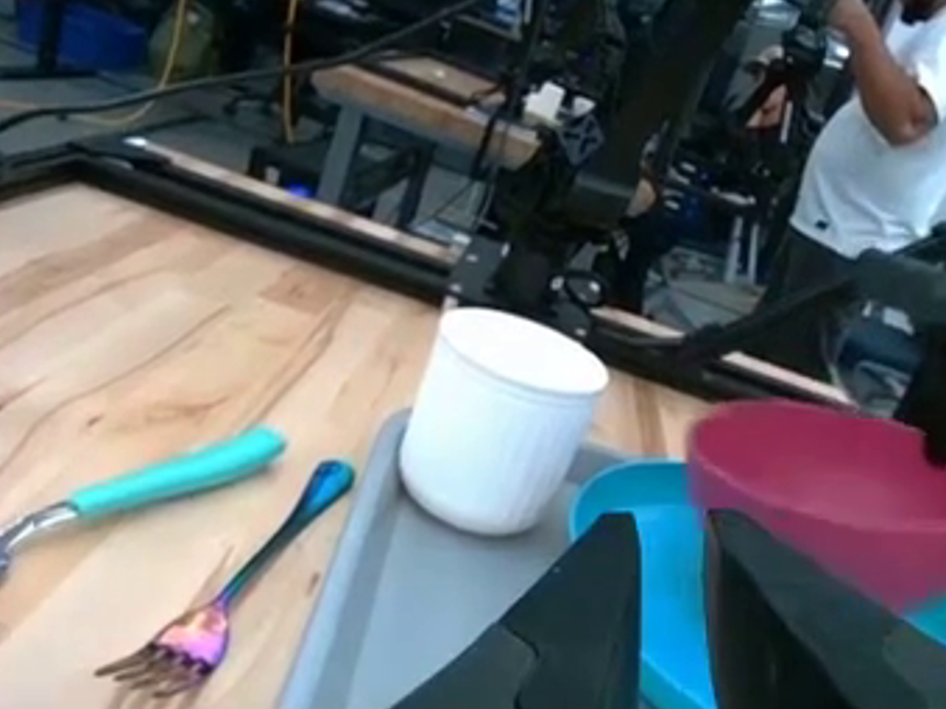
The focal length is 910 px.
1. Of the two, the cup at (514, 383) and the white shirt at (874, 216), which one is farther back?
The white shirt lies farther out.
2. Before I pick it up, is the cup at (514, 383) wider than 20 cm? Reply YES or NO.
NO.
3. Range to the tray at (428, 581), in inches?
Approximately 15.8 in.
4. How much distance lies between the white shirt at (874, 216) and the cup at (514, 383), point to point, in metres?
1.572 m or so.
